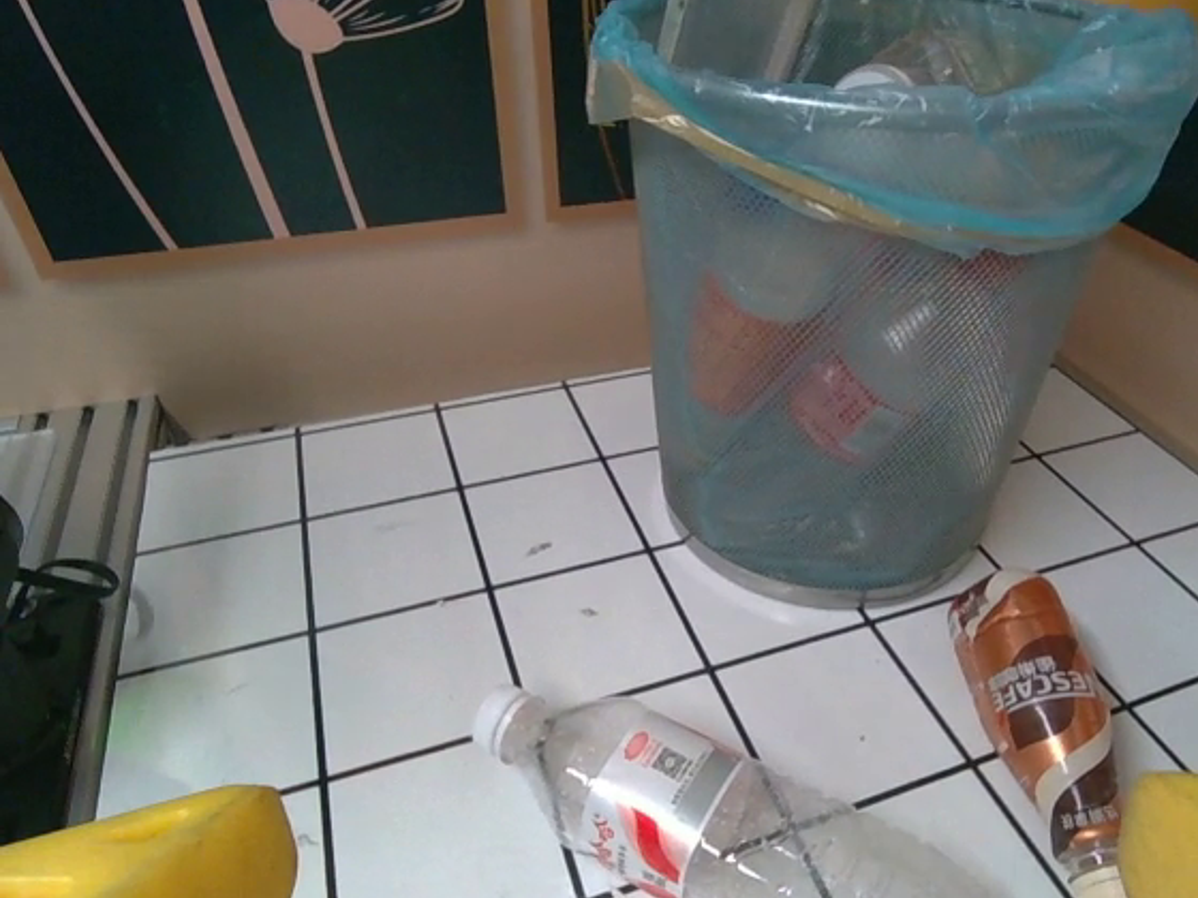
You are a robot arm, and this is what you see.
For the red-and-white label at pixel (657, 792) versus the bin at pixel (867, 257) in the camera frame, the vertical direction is down.
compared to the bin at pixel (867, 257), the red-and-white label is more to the left in this shot.
